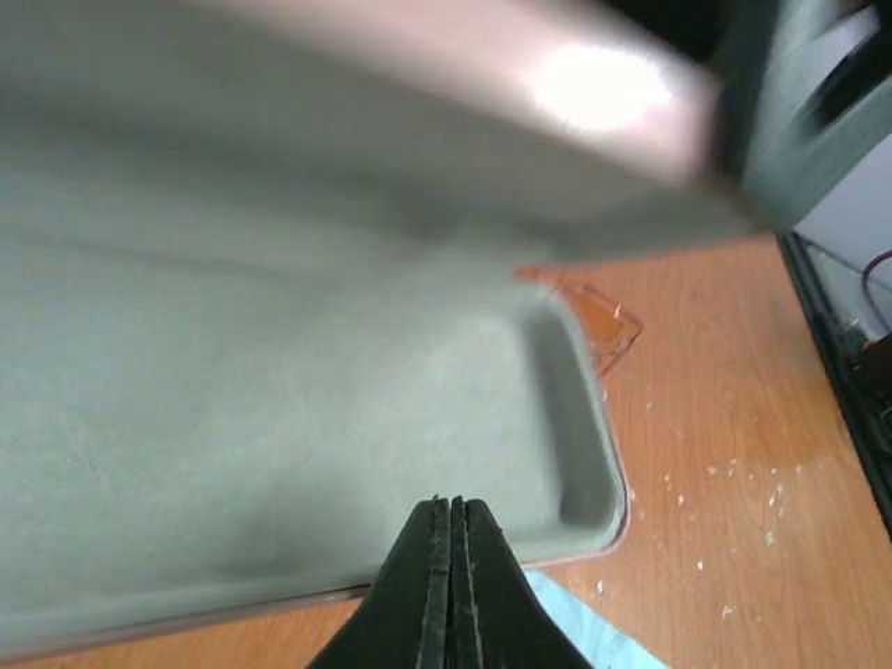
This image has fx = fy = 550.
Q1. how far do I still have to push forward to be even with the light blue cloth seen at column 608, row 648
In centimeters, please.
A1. Close to 10.5 cm.

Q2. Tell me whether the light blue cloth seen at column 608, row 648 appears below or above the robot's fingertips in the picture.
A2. In the picture, the light blue cloth seen at column 608, row 648 is below the robot's fingertips.

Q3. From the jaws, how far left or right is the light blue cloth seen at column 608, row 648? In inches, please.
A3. Something like 3.1 in to the right.

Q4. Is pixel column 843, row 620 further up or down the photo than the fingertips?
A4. In the photo, pixel column 843, row 620 appears further down.

